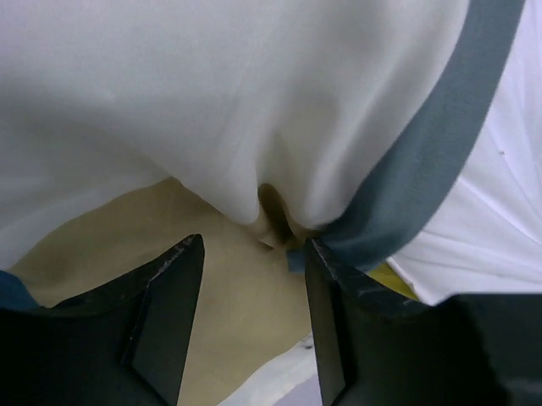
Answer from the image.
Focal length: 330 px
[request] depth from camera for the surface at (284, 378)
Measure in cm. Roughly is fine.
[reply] Around 27 cm
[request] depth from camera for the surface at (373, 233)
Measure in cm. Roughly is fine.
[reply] Around 15 cm
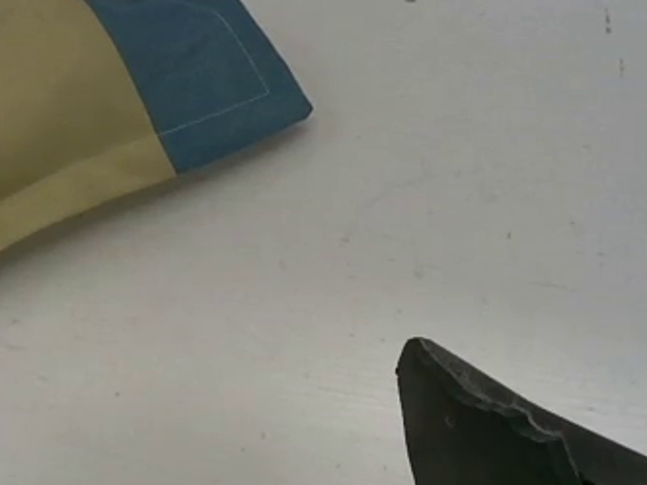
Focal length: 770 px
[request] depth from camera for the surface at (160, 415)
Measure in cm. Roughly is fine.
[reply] Around 33 cm
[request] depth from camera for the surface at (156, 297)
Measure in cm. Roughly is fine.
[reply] Around 37 cm
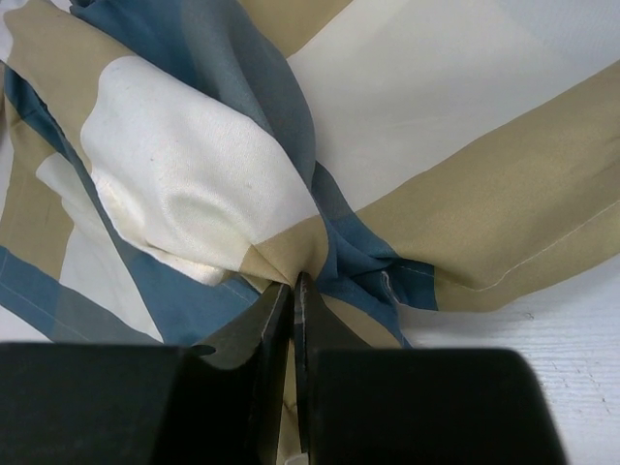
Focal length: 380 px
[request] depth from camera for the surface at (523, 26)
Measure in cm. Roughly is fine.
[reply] Around 21 cm
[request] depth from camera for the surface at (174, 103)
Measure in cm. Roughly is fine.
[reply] Around 16 cm
